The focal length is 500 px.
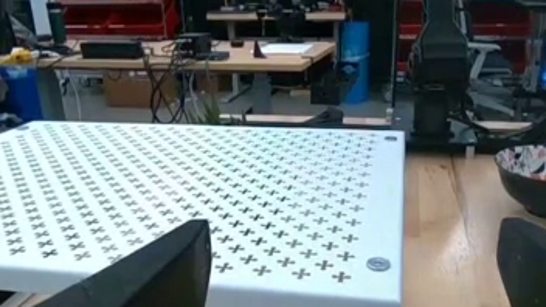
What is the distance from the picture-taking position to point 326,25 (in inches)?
186.82

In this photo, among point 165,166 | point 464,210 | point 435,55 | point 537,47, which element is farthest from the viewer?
point 537,47

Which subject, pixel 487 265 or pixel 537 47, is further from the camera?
pixel 537 47

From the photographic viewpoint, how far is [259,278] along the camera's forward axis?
197 millimetres

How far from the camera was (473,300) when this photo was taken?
39.4cm

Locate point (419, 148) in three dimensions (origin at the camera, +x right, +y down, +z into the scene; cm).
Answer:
(22.2, -0.8, 74.4)

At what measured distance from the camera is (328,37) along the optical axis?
4.665m

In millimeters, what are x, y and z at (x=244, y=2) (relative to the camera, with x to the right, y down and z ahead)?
(-293, -1605, 5393)

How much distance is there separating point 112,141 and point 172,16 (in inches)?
213.25

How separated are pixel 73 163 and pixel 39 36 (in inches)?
117.75

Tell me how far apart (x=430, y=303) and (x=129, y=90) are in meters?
3.570

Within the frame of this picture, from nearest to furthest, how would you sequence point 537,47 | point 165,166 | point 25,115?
1. point 165,166
2. point 25,115
3. point 537,47

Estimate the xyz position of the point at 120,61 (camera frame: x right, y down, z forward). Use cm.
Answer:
(-68.6, -41.7, 234.1)

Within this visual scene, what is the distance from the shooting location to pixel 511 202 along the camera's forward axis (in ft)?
1.842

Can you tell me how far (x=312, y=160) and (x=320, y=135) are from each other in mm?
55

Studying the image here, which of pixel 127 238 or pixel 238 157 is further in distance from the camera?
pixel 238 157

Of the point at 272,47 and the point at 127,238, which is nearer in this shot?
the point at 127,238

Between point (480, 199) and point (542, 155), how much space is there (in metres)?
0.091

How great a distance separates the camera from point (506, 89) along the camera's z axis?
160.67 inches

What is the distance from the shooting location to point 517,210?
54.4 centimetres

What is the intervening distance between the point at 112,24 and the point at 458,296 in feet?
18.844

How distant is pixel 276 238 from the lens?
0.229 meters

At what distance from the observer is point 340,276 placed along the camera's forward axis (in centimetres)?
19.5
